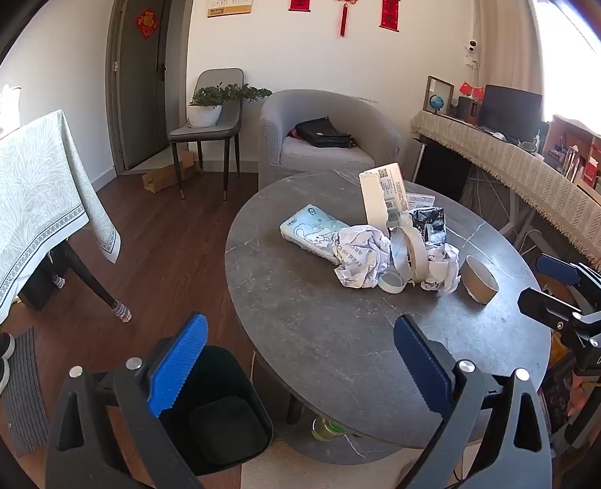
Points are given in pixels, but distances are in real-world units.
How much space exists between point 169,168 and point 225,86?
73.6 centimetres

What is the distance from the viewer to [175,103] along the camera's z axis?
2071 millimetres

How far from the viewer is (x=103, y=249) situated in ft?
1.511

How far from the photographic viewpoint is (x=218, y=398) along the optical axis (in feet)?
1.640

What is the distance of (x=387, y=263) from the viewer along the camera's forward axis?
201 millimetres

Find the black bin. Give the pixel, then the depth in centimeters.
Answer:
(224,424), 45.0 centimeters

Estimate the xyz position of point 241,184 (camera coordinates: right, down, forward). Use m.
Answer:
(-0.408, -0.417, 1.563)

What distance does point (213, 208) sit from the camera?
4.215 feet

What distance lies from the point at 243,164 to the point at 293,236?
1.614 meters

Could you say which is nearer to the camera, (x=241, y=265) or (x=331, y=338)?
(x=331, y=338)

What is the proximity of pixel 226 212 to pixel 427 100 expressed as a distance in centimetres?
162.1

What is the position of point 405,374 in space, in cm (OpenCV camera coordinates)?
(7.8, 9.5, 14.2)

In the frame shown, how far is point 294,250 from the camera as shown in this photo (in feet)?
0.798

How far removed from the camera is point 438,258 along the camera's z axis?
0.625ft

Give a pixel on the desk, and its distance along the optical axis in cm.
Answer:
[320, 339], 16.4 cm

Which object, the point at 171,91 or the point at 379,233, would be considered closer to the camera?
the point at 379,233

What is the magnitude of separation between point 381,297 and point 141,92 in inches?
106.73

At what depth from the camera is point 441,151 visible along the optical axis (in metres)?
1.305

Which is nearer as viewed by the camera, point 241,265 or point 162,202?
point 241,265
